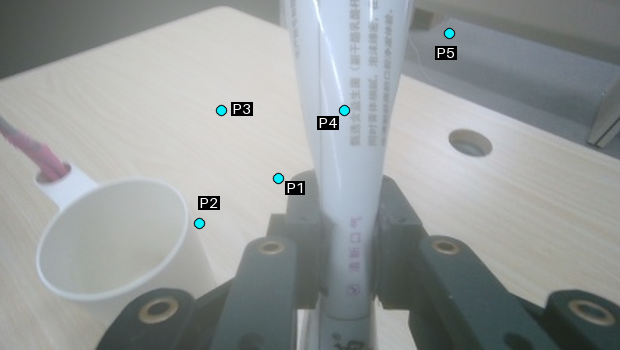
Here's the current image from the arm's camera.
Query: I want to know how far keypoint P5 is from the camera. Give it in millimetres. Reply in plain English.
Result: I'd estimate 2040 mm.
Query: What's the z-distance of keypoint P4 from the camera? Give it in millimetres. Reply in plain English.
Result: I'd say 73 mm.
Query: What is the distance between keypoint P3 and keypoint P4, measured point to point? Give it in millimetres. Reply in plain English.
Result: I'd say 361 mm.
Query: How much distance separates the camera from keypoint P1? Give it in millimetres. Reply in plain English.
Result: It's about 330 mm away.
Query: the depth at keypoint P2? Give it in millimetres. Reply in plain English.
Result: Approximately 290 mm.
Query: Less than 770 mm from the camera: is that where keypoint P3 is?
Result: yes
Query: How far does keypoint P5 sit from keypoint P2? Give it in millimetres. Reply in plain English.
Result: 2232 mm
